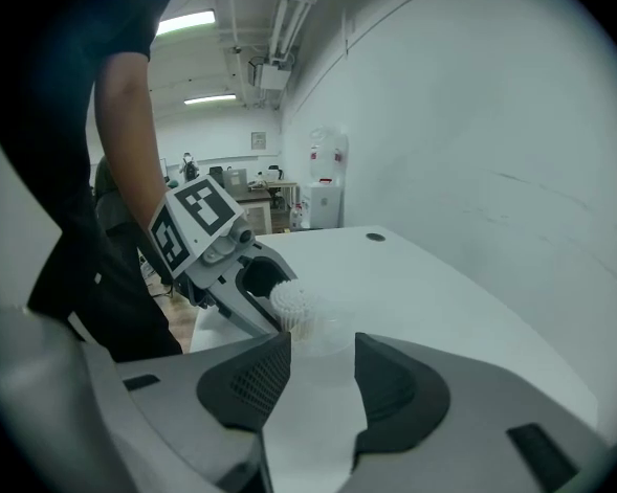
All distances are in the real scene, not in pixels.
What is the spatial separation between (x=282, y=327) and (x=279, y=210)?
411.3cm

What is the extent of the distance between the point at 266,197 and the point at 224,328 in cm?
115.9

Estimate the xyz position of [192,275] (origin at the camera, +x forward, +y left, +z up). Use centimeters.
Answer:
(13.1, 11.0, -2.6)

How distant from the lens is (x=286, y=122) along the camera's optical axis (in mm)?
3436

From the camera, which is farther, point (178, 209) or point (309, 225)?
point (309, 225)

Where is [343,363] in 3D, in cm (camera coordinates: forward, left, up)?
(17.1, -4.2, -15.1)

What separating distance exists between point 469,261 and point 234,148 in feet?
18.70

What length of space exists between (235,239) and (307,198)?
1.29 m

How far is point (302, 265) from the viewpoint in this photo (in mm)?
377

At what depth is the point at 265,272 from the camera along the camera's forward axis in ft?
0.72

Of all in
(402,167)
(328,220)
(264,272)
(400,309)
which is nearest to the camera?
(264,272)

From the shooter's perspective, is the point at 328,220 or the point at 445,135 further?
the point at 328,220

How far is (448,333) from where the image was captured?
0.19m

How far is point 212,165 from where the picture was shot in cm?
430.5

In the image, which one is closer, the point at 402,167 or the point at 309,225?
the point at 402,167

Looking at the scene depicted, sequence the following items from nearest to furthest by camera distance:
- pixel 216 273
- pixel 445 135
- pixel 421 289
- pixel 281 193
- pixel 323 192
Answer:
pixel 216 273, pixel 421 289, pixel 445 135, pixel 323 192, pixel 281 193

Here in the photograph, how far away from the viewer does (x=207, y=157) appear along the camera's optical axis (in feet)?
13.61

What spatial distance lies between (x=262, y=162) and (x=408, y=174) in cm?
506.8

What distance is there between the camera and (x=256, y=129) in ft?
13.77

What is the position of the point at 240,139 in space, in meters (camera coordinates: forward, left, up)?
(4.209, 2.102, 3.250)

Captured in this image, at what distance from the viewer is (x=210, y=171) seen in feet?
10.95

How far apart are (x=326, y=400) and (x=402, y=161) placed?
3.118ft

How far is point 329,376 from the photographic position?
158 millimetres
